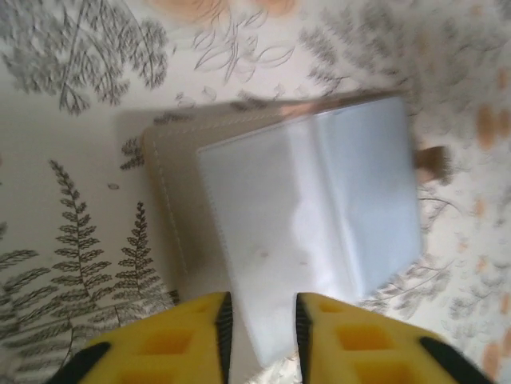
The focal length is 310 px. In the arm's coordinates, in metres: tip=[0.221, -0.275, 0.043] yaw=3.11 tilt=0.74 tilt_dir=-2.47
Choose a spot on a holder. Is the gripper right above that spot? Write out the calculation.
Holder: pixel (314, 204)
Going straight down, the gripper lands at: (224, 286)
Error right in the image ≈ 0.045 m
Error up in the image ≈ 0.029 m
Image right, in the arm's axes = (cos(yaw), sin(yaw)) = (cos(3.11), sin(3.11)) = (-1.000, 0.032)
Image up, in the arm's axes = (-sin(yaw), cos(yaw)) = (-0.032, -1.000)
Move = error right × image right + error up × image up = 0.045 × (-1.000, 0.032) + 0.029 × (-0.032, -1.000) = (-0.046, -0.028) m
New position = tip + move = (0.221, -0.275) + (-0.046, -0.028) = (0.175, -0.303) m
Length of the move = √((-0.046)² + (-0.028)²) = 0.054 m
Lined up (within 0.02 m)? 0.054 ≥ 0.02, so no
